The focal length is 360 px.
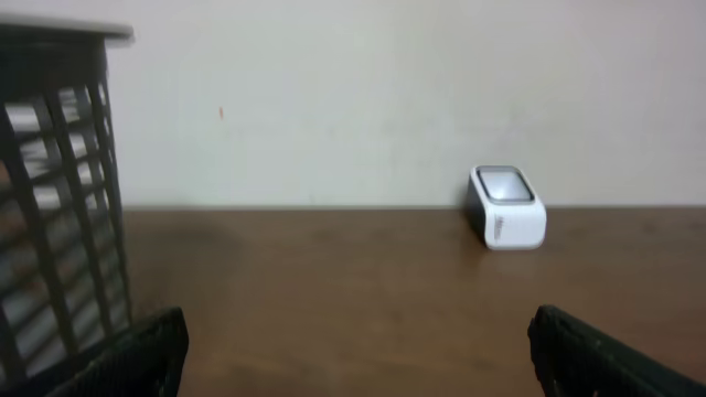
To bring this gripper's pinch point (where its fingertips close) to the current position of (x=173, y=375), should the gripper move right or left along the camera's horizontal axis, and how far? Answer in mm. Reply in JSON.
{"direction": "left", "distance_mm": 45}

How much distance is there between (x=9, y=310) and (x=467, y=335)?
0.35m

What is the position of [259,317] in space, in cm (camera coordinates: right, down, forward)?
(-10.3, 12.6, 38.3)

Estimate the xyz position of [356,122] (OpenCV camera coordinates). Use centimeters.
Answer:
(0.2, -12.5, 58.8)

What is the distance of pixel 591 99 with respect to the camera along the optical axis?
0.58 meters

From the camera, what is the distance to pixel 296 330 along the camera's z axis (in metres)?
0.37

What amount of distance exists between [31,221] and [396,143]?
19.31 inches

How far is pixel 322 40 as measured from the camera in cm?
54.2

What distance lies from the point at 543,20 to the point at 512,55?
0.06 metres

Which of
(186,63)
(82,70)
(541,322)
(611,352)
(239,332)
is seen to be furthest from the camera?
(186,63)

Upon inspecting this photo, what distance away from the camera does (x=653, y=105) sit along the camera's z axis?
1.922ft

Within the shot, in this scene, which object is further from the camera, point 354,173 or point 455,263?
point 354,173

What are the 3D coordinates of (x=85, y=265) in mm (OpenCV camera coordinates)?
(-176, 43, 231)

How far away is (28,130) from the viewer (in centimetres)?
18.0

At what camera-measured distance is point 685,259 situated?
0.50 meters

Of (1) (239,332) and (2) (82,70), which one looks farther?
(1) (239,332)

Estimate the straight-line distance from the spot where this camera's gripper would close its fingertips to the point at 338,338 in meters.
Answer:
0.28

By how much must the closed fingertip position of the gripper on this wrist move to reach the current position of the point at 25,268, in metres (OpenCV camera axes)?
(-0.172, 0.003, 0.090)

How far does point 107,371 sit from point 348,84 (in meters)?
0.54

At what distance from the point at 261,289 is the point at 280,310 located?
0.154 feet

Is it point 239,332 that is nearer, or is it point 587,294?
point 239,332

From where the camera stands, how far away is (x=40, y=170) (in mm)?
190

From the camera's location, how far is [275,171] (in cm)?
61.8

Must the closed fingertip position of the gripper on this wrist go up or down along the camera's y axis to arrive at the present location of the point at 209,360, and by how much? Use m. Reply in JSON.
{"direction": "down", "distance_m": 0.116}

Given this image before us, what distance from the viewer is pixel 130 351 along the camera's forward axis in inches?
2.95

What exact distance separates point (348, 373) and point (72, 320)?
0.21 meters

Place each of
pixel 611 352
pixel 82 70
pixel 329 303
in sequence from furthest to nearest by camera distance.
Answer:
pixel 329 303 > pixel 82 70 > pixel 611 352
